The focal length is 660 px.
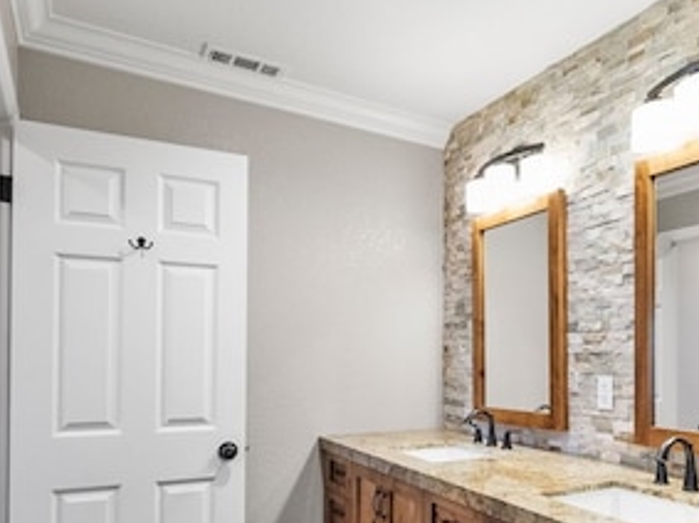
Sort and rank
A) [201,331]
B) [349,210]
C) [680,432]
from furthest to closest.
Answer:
1. [349,210]
2. [201,331]
3. [680,432]

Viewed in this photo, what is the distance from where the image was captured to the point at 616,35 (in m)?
2.40

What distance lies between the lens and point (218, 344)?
2810mm

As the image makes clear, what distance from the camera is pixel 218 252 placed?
9.35ft

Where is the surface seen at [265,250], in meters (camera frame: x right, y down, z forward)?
(-0.34, -0.03, 3.15)

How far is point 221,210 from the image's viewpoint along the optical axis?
9.42 feet

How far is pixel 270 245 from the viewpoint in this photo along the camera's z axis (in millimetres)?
3163

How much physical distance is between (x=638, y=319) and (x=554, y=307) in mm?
476

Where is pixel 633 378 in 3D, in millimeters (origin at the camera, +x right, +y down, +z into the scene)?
(985, 401, 2098)

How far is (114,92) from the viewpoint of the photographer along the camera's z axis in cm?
303

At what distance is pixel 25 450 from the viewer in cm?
253

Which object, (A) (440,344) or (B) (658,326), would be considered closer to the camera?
(B) (658,326)

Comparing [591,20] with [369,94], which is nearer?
[591,20]

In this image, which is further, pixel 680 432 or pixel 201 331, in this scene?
pixel 201 331

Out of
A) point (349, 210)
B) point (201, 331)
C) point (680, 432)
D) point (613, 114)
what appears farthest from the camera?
point (349, 210)

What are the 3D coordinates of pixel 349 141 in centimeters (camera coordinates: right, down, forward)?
(4, -56, 338)

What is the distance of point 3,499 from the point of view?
2502mm

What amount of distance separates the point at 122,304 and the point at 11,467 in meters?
0.66

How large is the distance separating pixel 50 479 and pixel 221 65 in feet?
5.78

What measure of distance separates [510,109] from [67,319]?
78.1 inches

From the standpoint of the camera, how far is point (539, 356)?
260 cm

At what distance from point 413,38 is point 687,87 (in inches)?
44.8

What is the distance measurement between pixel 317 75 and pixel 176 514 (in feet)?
6.30
